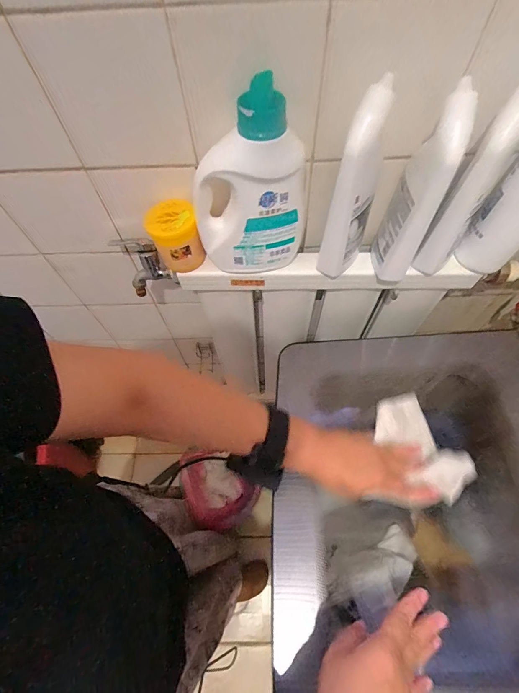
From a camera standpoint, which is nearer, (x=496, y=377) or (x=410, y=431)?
(x=410, y=431)

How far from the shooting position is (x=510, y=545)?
2.163ft

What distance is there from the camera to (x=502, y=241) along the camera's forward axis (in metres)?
0.467

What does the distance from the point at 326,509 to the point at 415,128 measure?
697mm

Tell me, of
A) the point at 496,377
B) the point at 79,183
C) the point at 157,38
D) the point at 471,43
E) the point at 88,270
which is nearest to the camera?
the point at 471,43

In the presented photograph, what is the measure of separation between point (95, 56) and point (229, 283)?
12.91 inches

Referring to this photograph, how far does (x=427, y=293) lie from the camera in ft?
1.974

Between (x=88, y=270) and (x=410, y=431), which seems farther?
(x=88, y=270)

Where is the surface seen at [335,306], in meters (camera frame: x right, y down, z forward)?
(0.150, -0.078, 0.651)

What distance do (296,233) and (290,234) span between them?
1.1cm

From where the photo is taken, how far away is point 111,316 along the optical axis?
2.595ft

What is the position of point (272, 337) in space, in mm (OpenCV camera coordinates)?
(28, -21, 725)

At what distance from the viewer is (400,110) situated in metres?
0.388

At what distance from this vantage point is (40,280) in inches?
26.77

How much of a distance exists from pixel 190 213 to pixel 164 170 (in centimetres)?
7.2

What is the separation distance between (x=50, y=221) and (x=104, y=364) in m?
0.364

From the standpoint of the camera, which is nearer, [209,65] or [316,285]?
[209,65]

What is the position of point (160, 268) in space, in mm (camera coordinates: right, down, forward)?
(-168, -133, 564)

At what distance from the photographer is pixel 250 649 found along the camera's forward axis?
1.116 metres

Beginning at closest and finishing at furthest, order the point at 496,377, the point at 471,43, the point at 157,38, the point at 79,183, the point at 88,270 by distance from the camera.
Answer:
the point at 471,43 → the point at 157,38 → the point at 79,183 → the point at 88,270 → the point at 496,377

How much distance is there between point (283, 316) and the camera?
68.7cm

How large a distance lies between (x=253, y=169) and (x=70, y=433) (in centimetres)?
35.2

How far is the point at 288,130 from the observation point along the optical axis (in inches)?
14.20
